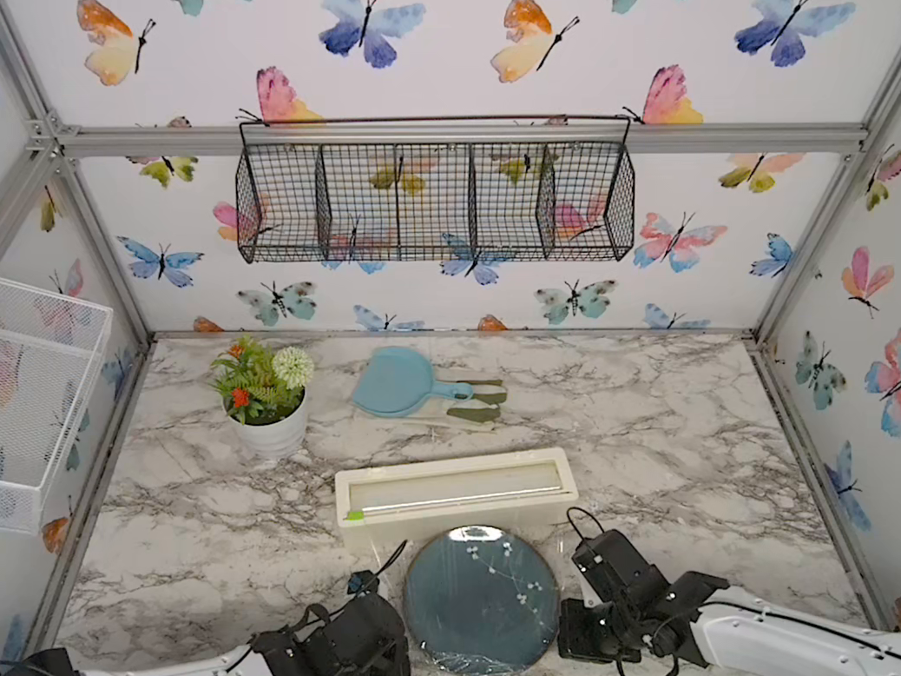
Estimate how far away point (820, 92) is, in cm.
92.4
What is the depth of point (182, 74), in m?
0.903
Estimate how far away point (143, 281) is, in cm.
117.3
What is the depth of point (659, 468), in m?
1.053
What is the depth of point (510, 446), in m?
1.076
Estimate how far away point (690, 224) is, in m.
1.097
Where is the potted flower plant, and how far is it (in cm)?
(263, 393), 90.4 cm
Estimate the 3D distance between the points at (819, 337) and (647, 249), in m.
0.327
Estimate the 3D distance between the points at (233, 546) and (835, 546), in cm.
89.8
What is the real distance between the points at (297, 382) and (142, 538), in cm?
32.8
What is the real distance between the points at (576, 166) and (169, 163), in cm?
61.6
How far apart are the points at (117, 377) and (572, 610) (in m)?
0.900
